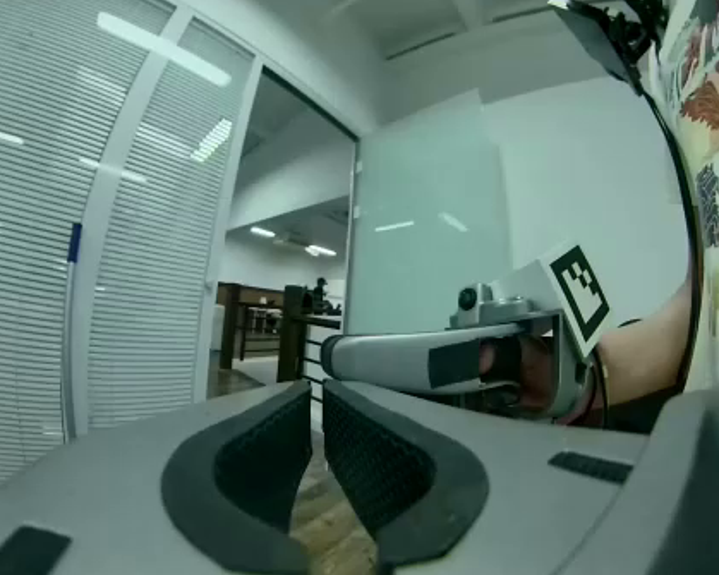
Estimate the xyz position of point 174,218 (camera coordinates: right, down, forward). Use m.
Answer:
(-0.699, -0.250, 0.798)

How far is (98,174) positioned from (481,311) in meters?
1.084

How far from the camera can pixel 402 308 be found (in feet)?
5.094

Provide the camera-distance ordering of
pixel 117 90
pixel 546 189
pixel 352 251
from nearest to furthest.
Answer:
pixel 117 90, pixel 546 189, pixel 352 251

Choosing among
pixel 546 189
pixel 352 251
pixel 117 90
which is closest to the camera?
pixel 117 90

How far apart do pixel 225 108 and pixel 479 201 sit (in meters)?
1.391

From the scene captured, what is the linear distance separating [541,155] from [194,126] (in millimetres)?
1823

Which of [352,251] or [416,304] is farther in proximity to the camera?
[352,251]

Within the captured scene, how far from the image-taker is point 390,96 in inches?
84.45

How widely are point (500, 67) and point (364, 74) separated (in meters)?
1.145

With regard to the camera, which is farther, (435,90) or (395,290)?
(435,90)

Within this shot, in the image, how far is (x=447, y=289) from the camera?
143.3 cm

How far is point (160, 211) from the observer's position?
29.58 inches

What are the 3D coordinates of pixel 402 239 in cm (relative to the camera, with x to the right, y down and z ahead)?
(26.6, -29.0, 157.7)

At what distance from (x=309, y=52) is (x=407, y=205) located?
123.6 centimetres

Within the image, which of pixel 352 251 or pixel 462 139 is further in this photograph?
pixel 352 251

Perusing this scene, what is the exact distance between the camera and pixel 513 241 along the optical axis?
1356 mm

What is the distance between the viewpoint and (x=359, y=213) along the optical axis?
1756mm

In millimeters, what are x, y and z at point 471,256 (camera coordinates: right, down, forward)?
(605, -156, 1379)

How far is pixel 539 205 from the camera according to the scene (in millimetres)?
1296

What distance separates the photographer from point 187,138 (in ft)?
2.597

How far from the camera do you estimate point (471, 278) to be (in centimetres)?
137.7

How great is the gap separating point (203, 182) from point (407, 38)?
8.842 ft
